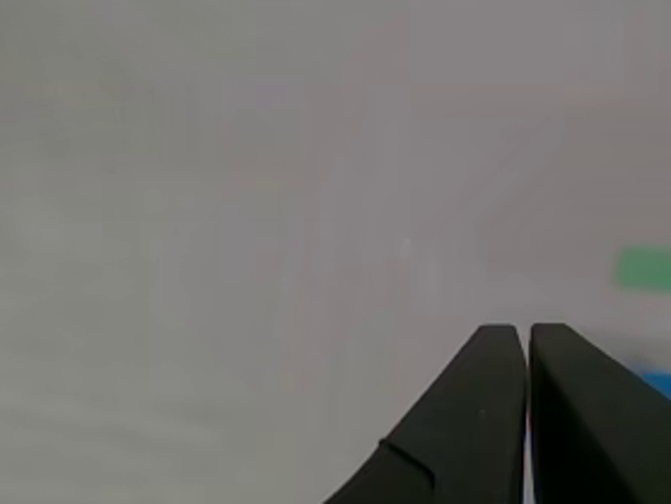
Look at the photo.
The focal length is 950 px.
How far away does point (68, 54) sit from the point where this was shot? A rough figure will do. 41 cm
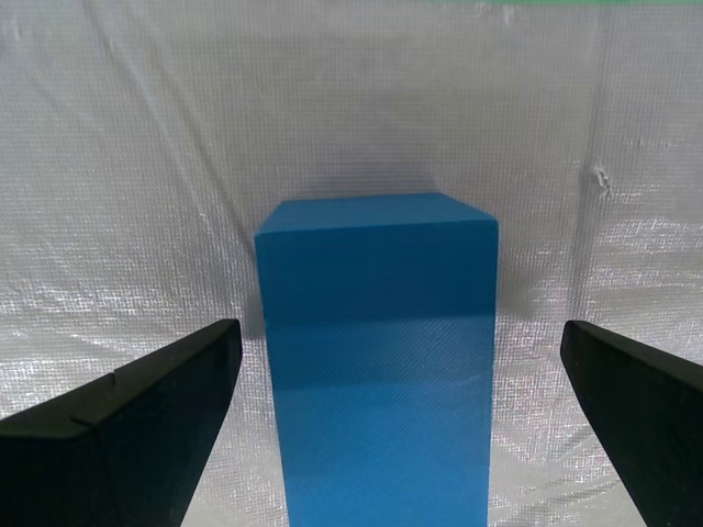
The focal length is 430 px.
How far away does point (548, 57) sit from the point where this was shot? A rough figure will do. 10 cm
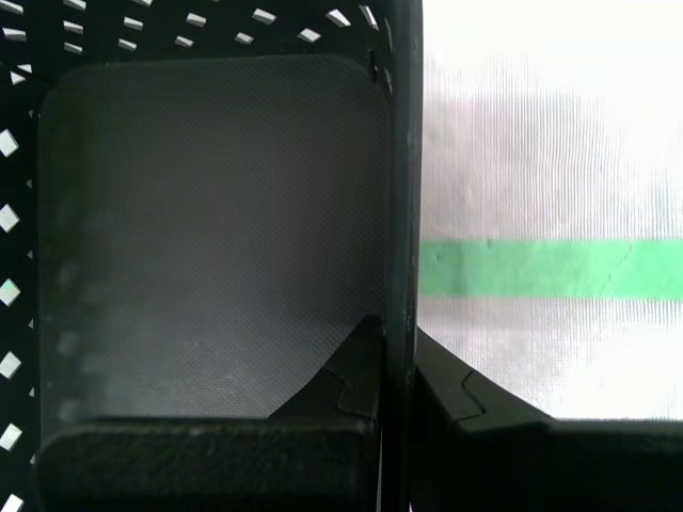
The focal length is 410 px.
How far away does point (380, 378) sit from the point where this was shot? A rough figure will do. 7 cm
